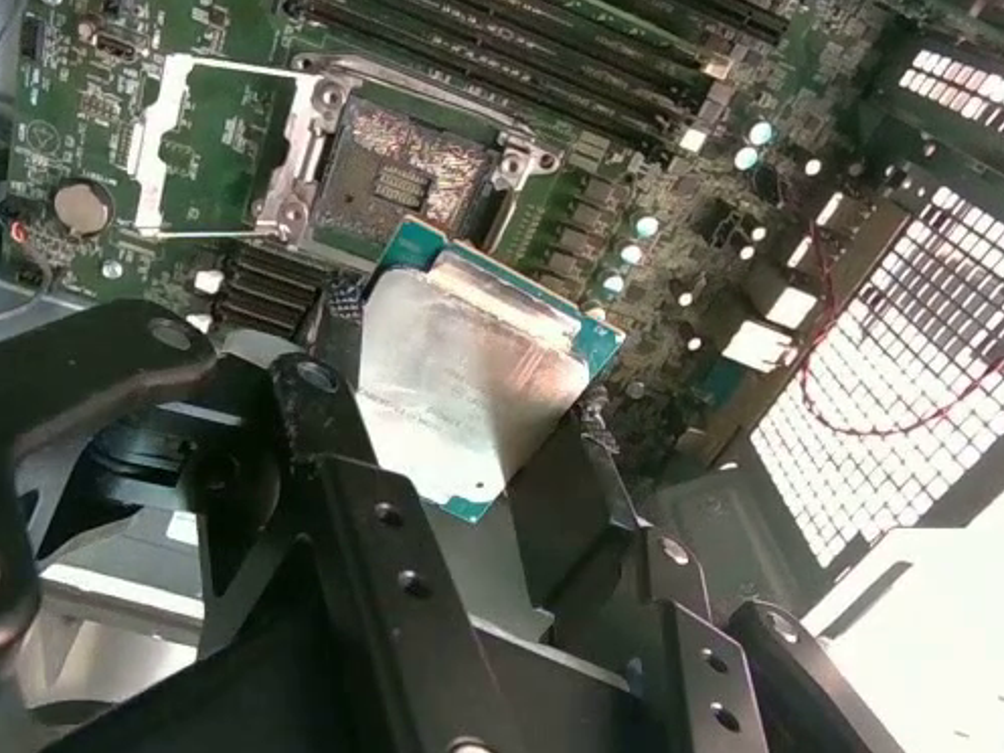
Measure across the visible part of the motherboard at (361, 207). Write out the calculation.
Actual span: about 30.2 cm
Edge pixels: (9, 207), (810, 207)
Apparent span = 810 - 9 = 801 px
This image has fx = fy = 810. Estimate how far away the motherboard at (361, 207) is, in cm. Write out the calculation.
Distance from the camera = focal length * actual span / apparent span = 810 * 30.2 / 801 = 30.5 cm
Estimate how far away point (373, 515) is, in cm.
8.4
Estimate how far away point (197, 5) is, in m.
0.27
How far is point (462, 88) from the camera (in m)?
0.28
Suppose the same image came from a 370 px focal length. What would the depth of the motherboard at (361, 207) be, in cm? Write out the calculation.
Distance from the camera = focal length * actual span / apparent span = 370 * 30.2 / 801 = 14.0 cm
